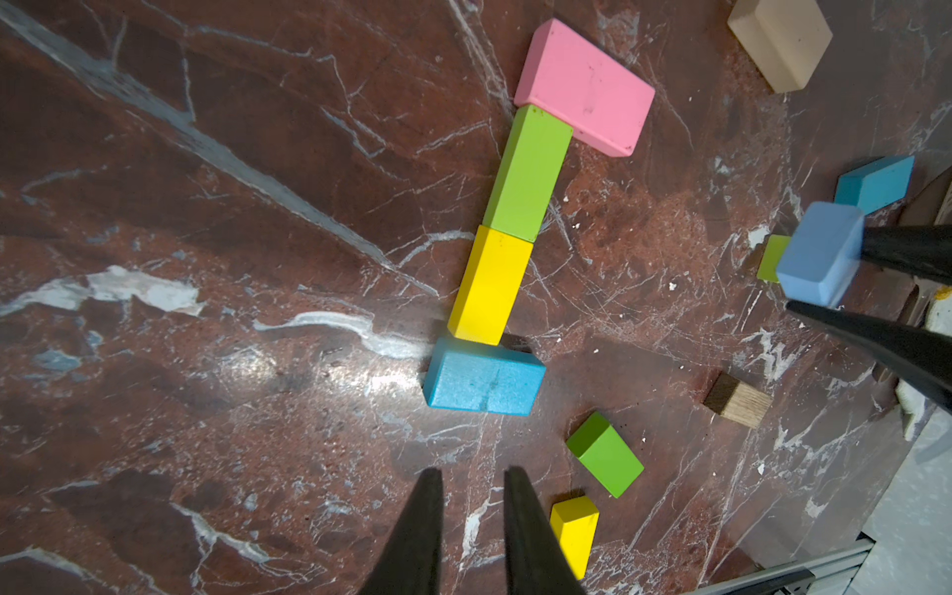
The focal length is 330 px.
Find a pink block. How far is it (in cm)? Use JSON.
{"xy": [573, 81], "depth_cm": 13.9}
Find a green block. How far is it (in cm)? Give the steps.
Position in the image: (537, 145)
Edge pixels: (501, 163), (555, 181)
Apparent size = sqrt((555 - 501)^2 + (181 - 163)^2) = 57 px
Actual size ≈ 2.6 cm
Depth = focal length * actual size / apparent size = 330 * 2.6 / 57 = 15.1 cm
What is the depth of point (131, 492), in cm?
13.8
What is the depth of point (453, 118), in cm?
14.1
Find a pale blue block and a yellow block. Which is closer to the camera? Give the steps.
Pale blue block: pixel (818, 265), depth ≈ 12.4 cm
Yellow block: pixel (500, 253), depth ≈ 15.2 cm
Depths: 12.4 < 15.2
Closer: pale blue block
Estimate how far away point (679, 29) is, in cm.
16.6
